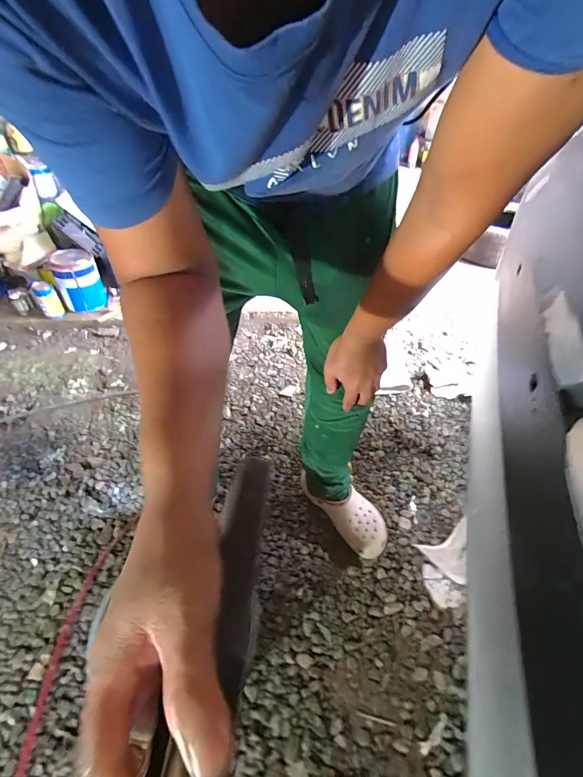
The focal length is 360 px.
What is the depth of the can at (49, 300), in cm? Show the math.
Endpoints: (37, 281), (56, 318)
Real size: about 17.2 cm
Apparent size = sqrt((56 - 37)^2 + (318 - 281)^2) = 42 px
Distance = focal length * real size / apparent size = 360 * 17.2 / 42 = 147.4 cm
